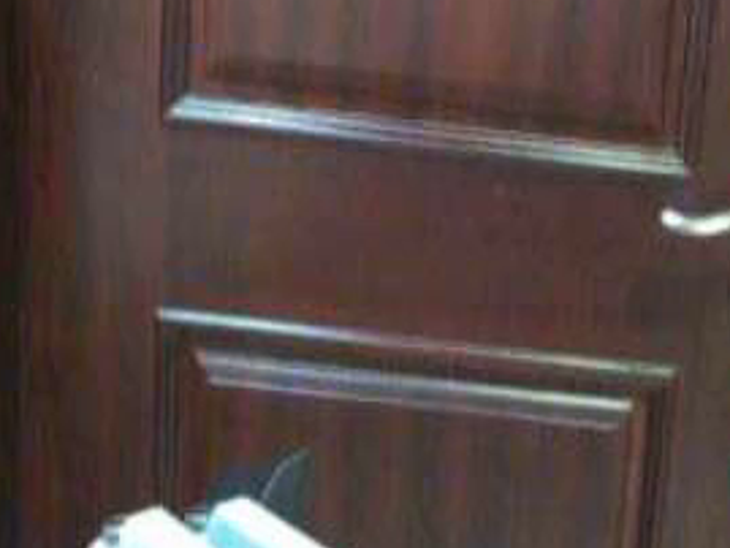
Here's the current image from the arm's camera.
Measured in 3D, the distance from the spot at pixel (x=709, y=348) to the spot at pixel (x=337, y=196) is 33.3 centimetres.
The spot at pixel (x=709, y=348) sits 73.7 centimetres from the camera.
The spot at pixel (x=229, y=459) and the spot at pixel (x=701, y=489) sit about 41.8 centimetres from each other.
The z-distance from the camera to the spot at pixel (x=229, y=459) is 81.7 centimetres.
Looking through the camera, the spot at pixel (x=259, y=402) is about 80.2 centimetres away.
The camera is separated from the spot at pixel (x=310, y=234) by 76.8 centimetres.
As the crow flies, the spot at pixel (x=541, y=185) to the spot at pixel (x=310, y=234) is 19.8 centimetres.
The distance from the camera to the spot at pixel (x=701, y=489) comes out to 76.3 centimetres.
